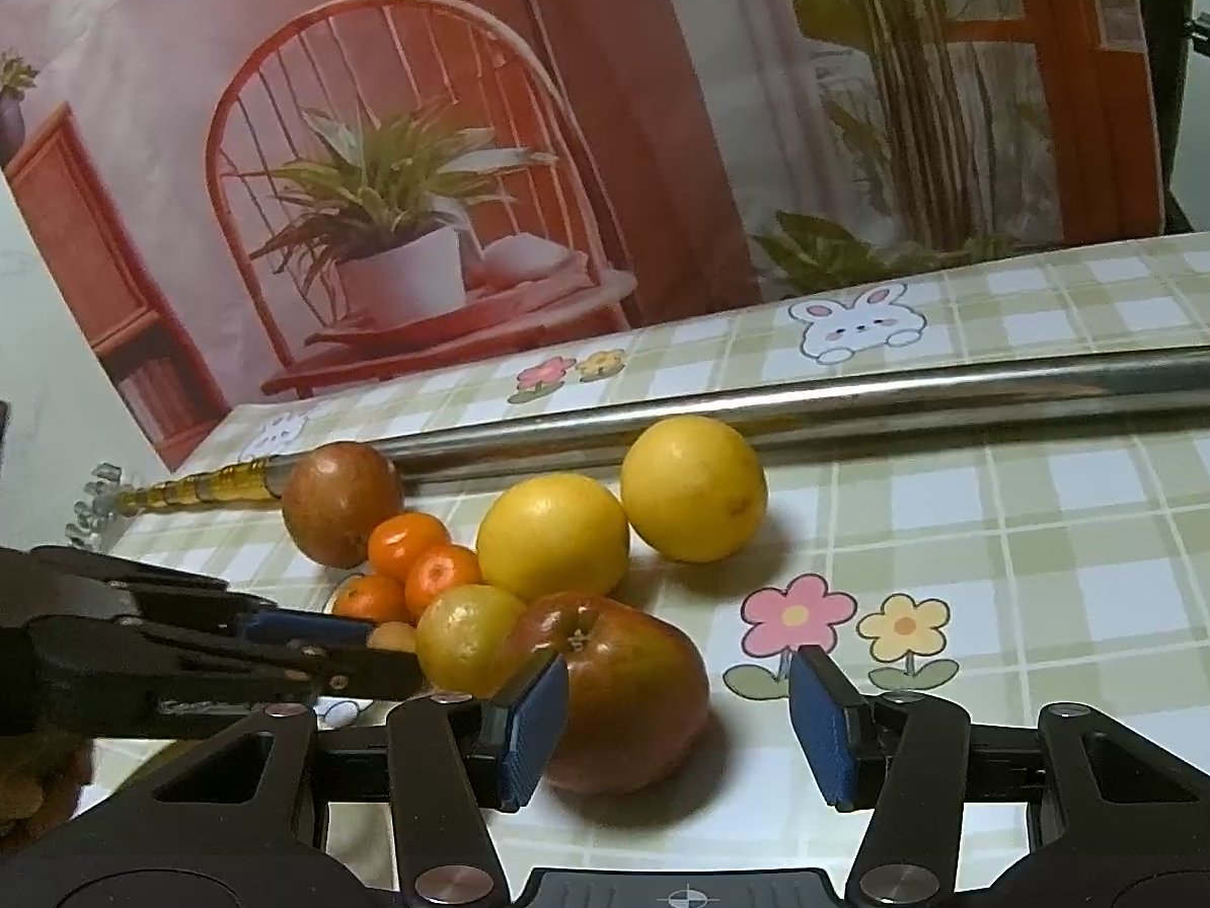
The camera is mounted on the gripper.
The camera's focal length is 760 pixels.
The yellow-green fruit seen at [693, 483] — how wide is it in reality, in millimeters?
53 millimeters

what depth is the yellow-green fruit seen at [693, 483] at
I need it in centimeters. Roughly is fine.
27 centimeters

